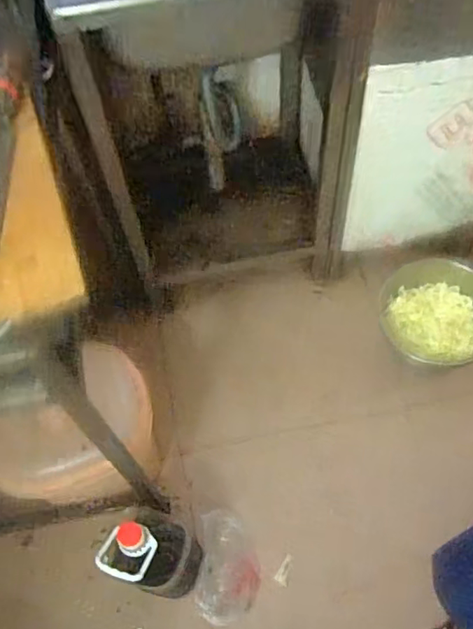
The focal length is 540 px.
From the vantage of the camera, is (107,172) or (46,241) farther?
(107,172)

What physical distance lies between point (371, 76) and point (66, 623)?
134.2cm

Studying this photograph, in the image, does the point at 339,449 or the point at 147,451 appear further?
the point at 339,449

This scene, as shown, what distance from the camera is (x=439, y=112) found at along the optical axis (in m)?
1.296

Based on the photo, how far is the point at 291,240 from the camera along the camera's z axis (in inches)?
66.55

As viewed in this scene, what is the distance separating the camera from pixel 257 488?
1.330 m

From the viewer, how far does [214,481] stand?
1.300m

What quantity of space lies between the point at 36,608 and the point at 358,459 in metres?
0.903

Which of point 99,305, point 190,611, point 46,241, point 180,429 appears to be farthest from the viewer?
point 99,305

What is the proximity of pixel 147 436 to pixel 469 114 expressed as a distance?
100.0cm

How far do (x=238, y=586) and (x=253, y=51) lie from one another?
3.617 ft

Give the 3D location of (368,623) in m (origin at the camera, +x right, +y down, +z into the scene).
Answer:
(0.327, 0.761, 1.162)

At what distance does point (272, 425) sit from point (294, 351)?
0.829 feet

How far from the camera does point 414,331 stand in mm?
1491

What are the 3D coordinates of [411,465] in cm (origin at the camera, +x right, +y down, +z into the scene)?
(48.8, 42.6, 142.0)

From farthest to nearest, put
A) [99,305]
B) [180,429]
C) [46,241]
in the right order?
1. [99,305]
2. [180,429]
3. [46,241]

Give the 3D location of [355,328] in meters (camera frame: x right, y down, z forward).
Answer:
(0.356, 0.066, 1.637)

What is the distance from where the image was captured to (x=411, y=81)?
122.6 centimetres

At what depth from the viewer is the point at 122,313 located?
1.492 meters

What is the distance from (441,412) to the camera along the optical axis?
1.487 metres

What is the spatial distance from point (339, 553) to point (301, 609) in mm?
182

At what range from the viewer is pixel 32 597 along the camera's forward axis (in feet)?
3.849

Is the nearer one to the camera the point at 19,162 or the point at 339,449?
the point at 19,162
